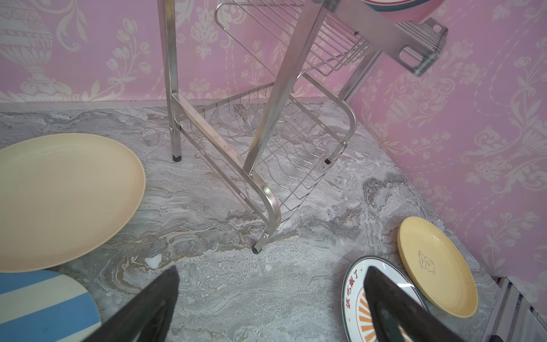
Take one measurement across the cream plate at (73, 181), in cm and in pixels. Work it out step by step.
Actual size ≈ 19.1 cm
Edges: (72, 133), (72, 259)
Size in pixels = 259 - 133 = 126 px
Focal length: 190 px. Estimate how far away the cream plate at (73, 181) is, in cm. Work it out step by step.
Depth = focal length * actual size / size in pixels = 190 * 19.1 / 126 = 28.8 cm
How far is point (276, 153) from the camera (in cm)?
49.3
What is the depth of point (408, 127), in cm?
66.8
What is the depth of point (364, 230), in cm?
45.6
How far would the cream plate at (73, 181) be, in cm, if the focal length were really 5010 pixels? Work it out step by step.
Depth = focal length * actual size / size in pixels = 5010 * 19.1 / 126 = 759.5 cm
